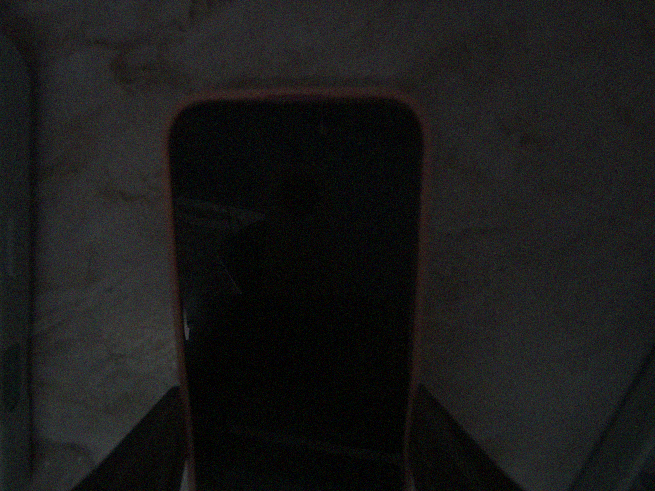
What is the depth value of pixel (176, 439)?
0.079 m.
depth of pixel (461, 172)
0.092 m.
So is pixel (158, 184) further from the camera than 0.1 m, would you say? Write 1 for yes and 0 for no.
0
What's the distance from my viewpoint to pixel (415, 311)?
0.087 m.
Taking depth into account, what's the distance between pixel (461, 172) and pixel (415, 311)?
0.043 m.
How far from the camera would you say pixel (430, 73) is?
0.086 m.
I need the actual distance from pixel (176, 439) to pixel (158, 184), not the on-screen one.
0.073 m.
